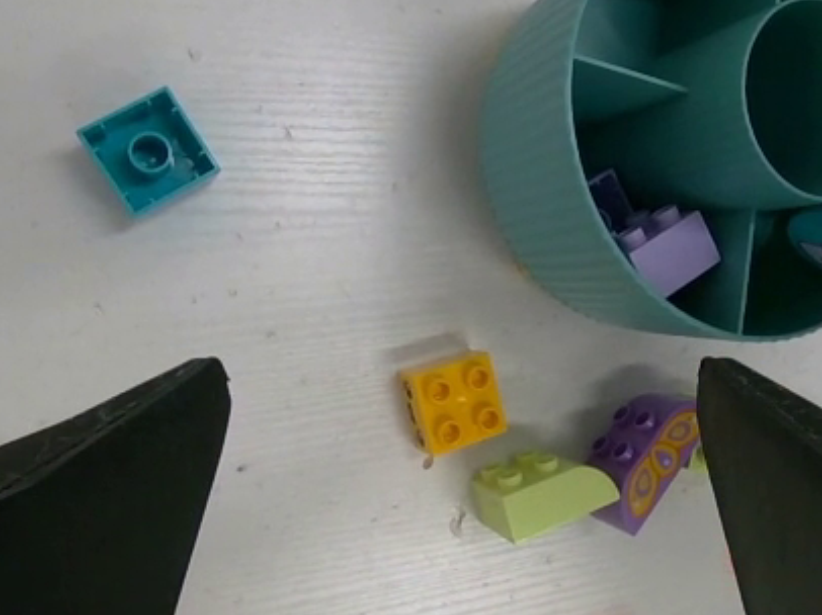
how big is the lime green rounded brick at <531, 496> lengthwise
2.0 inches.
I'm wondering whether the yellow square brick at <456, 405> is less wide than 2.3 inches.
Yes.
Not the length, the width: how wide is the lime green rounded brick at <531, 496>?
1.2 inches.
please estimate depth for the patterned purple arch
12.4 inches.
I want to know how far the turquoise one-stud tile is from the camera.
10.3 inches.
